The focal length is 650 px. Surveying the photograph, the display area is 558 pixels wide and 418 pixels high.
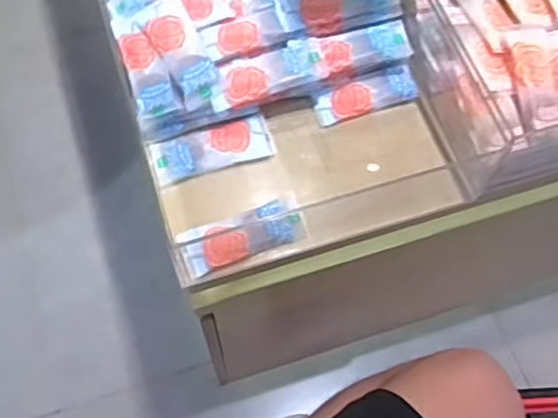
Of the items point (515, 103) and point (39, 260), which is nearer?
point (515, 103)

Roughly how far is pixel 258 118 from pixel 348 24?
0.423 ft

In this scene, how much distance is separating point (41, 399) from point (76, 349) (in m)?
0.102

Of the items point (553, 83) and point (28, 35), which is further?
point (28, 35)

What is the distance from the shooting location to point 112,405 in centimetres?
108.0

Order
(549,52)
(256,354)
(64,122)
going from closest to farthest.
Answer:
(549,52) < (256,354) < (64,122)

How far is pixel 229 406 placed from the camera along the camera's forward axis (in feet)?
3.503

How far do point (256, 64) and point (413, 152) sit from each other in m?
0.184

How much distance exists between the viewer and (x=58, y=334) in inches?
44.21

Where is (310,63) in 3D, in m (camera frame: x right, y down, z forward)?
(0.030, -0.142, 0.641)

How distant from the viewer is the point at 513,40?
2.035 ft

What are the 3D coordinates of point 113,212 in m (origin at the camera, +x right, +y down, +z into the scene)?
(-0.316, 0.007, 1.216)

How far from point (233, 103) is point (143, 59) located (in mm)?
101

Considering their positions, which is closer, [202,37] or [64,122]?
[202,37]

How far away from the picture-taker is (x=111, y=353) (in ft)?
3.644

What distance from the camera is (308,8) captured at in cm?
66.0

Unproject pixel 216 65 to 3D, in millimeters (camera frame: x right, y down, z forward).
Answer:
(-63, -142, 644)

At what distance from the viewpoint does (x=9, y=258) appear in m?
1.198

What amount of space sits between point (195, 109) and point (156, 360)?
612 millimetres

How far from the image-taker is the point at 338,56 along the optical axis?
645 millimetres

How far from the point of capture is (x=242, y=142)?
2.138 ft

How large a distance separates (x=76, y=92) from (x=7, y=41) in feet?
0.737

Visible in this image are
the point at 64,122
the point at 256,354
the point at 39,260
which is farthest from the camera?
the point at 64,122
